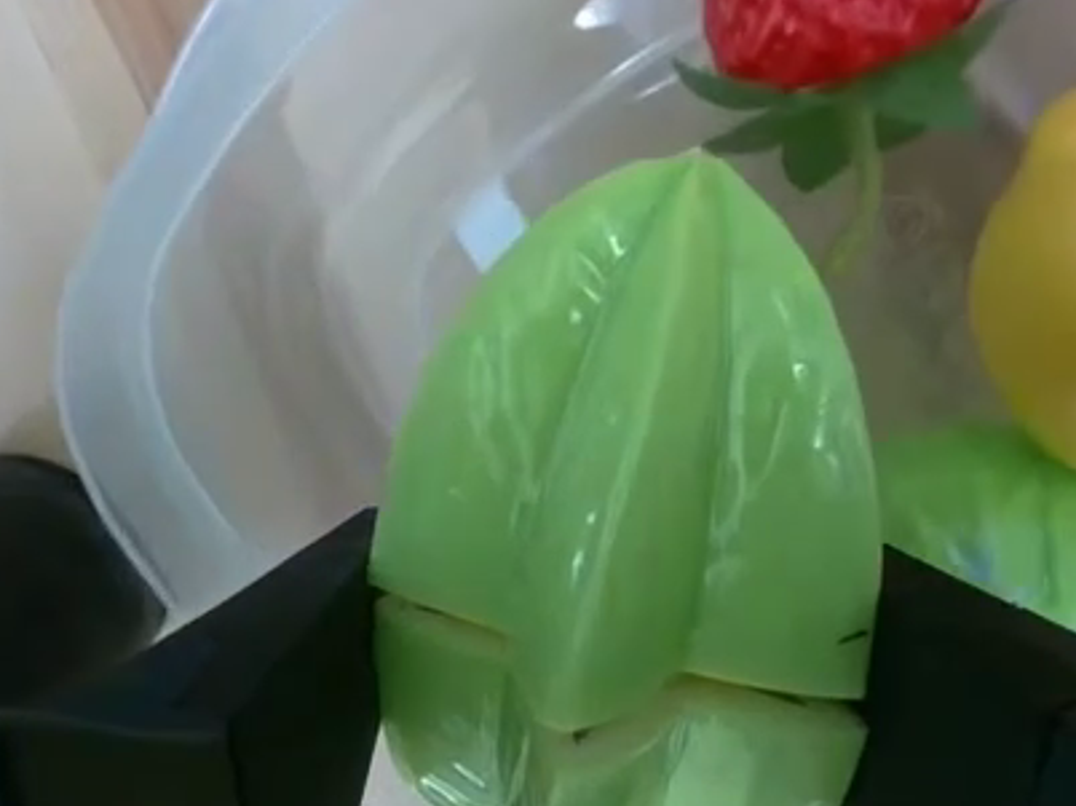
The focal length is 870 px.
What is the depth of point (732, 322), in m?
0.077
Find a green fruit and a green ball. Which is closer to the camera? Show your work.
Green fruit: at (627, 566), depth ≈ 7.5 cm
Green ball: at (989, 512), depth ≈ 10.4 cm
Compare the depths: 7.5 < 10.4
Closer: green fruit
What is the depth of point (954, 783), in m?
0.068
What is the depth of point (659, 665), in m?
0.078
